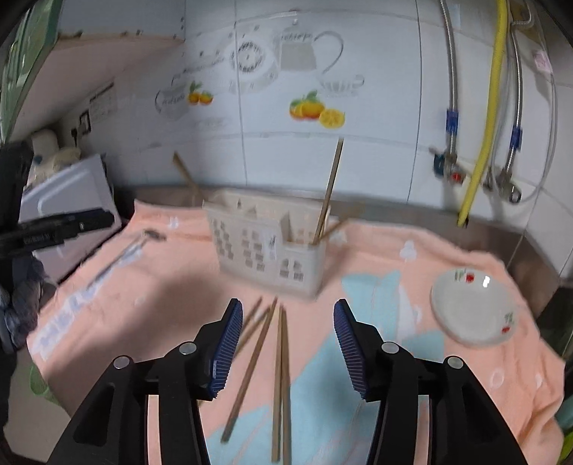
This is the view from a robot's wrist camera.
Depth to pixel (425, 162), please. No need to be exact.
about 0.35 m
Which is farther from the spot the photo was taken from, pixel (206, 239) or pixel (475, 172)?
pixel (206, 239)
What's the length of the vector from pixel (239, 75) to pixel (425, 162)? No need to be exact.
about 0.38 m
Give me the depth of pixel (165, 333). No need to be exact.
about 0.30 m
